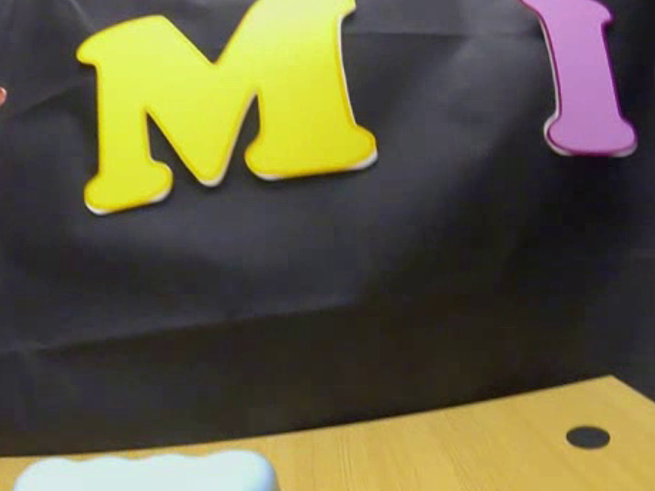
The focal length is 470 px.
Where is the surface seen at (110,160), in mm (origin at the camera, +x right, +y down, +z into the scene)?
(-249, -125, 478)

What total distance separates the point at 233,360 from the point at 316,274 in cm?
14.4

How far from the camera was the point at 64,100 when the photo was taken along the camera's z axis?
0.481 meters

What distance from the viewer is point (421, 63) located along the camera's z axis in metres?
0.496

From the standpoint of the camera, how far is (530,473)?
0.346 metres

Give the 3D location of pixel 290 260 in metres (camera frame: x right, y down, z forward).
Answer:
(-0.040, 0.017, 0.486)

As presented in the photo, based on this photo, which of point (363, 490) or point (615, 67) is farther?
point (615, 67)

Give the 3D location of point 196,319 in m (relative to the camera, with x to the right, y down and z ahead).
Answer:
(-0.147, 0.086, 0.481)

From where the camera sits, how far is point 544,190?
0.496 metres

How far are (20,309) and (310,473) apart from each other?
42.3 cm

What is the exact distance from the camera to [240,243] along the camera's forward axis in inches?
19.05

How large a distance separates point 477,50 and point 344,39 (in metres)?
0.159

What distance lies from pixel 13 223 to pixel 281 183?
346 millimetres

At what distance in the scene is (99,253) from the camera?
47.7 centimetres

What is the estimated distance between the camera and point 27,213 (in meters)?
0.476

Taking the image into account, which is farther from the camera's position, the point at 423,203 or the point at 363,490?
the point at 423,203

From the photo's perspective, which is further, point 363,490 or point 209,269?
point 209,269

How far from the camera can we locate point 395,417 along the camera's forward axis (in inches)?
19.89

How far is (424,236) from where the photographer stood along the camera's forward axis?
1.616 ft

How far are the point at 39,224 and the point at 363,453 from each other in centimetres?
49.3

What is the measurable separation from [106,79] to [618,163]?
64.5cm
